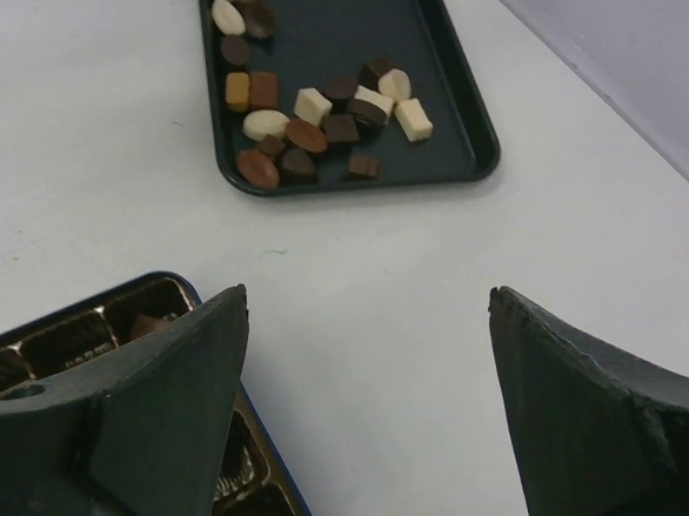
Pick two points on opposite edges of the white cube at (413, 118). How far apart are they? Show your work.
Actual size: about 3.8 cm
Edges: (404, 101), (424, 139)
Size in pixels = sqrt((424 - 404)^2 + (139 - 101)^2) = 43 px
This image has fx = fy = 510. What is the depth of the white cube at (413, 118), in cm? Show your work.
Depth = focal length * actual size / size in pixels = 510 * 3.8 / 43 = 45.1 cm
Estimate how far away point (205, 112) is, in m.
0.42
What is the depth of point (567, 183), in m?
0.48
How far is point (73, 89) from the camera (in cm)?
40.1
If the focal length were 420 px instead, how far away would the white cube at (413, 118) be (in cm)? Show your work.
Depth = focal length * actual size / size in pixels = 420 * 3.8 / 43 = 37.1 cm
